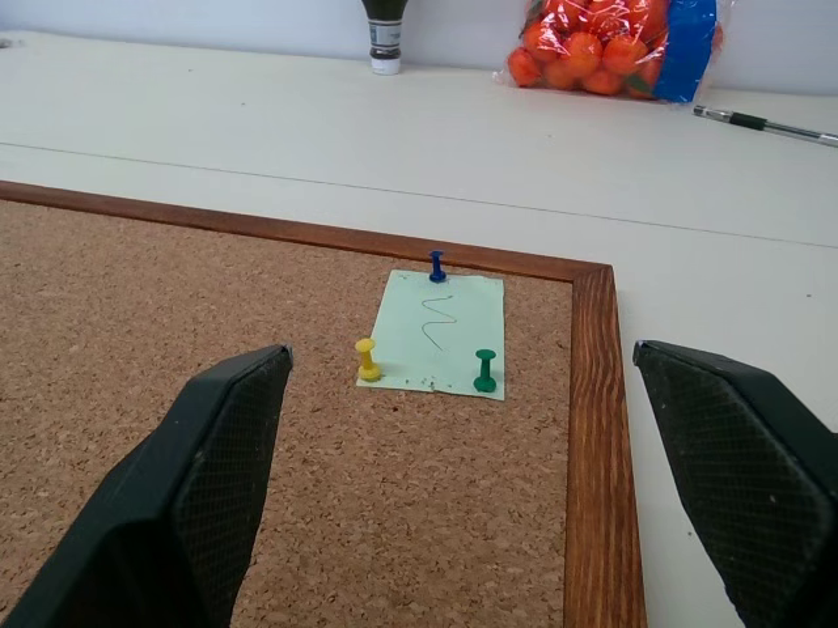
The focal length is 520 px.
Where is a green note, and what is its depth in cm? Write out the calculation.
Pixel: (439, 330)
Edge pixels: (374, 326), (503, 338)
Apparent size = sqrt((503 - 374)^2 + (338 - 326)^2) = 130 px
Physical size: about 5.0 cm
Depth = focal length * physical size / apparent size = 520 * 5.0 / 130 = 20.0 cm
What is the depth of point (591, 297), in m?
0.216
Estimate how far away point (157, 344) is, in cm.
19.0
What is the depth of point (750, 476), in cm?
6.9
